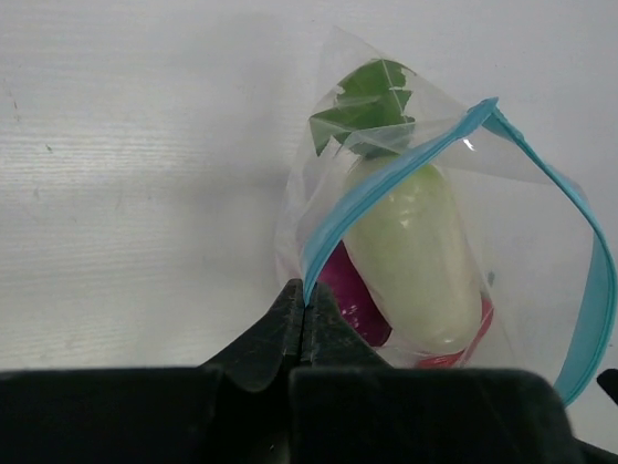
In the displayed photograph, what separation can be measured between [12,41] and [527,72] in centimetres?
35.2

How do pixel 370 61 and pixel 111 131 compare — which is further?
pixel 370 61

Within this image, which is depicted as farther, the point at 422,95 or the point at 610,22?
the point at 610,22

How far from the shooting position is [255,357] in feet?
0.271

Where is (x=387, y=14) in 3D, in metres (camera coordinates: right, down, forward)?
(0.056, -0.153, 0.305)

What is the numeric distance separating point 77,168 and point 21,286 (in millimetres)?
80

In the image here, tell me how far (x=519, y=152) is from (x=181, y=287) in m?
0.277

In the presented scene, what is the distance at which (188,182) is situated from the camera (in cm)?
28.6

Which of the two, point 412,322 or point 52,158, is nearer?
point 412,322

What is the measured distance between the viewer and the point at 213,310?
299 mm

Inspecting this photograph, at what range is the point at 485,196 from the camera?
1.108 ft

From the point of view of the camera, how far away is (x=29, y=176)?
265 millimetres

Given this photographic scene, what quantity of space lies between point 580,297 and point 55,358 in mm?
413

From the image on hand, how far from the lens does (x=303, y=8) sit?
0.292m

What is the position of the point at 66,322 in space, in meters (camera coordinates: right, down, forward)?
(-0.154, 0.058, 0.278)

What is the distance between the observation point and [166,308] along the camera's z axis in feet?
0.955

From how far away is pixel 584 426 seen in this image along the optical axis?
1.269ft
